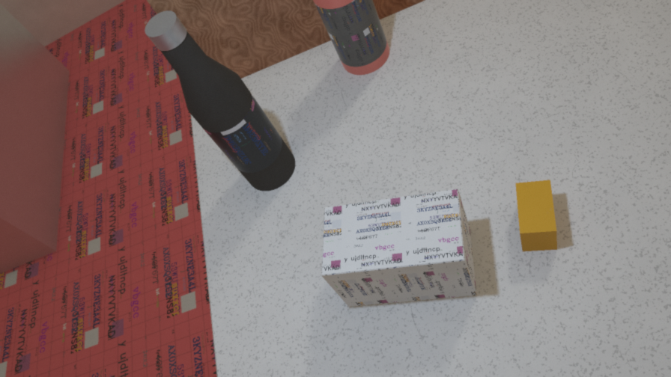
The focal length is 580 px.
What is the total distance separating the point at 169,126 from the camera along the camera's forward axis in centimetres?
207.0

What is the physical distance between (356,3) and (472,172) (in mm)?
218

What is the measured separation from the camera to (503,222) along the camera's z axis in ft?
1.811

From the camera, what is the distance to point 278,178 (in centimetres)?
65.0

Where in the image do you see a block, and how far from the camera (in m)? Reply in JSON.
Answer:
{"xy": [536, 215], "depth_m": 0.505}

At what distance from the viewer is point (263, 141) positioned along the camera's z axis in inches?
23.80

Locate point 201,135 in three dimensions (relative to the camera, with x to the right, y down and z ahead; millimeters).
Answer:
(-170, -67, 744)

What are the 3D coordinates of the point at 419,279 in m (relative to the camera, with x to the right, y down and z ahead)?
(0.071, 0.077, 0.497)

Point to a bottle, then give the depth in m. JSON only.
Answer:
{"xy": [224, 106], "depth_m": 0.548}

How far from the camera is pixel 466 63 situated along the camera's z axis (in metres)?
0.666

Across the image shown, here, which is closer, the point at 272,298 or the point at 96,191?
the point at 272,298

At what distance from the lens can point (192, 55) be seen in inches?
20.15

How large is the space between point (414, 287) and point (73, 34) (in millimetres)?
2530

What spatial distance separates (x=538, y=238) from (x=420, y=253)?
111mm

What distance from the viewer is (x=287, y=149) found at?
25.86 inches

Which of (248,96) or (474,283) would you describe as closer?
(474,283)

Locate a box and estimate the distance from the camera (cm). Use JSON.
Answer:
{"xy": [398, 249], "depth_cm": 48.5}

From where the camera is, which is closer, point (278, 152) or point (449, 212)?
point (449, 212)

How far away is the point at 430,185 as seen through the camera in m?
0.599

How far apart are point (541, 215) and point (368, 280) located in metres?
0.160
